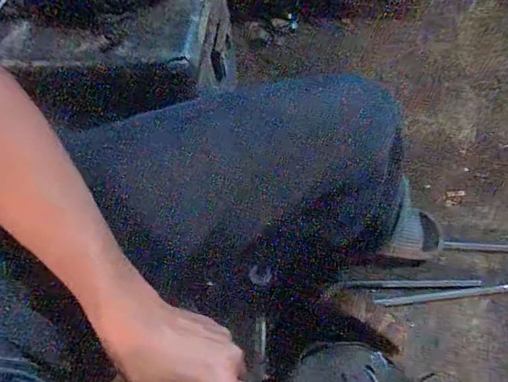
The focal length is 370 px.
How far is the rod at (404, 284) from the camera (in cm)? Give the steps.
Opposite edges: (342, 285), (481, 284)
Real span: about 28.4 cm
Apparent span = sqrt((481 - 342)^2 + (285 - 284)^2) = 139 px
Depth = focal length * real span / apparent span = 370 * 28.4 / 139 = 75.6 cm
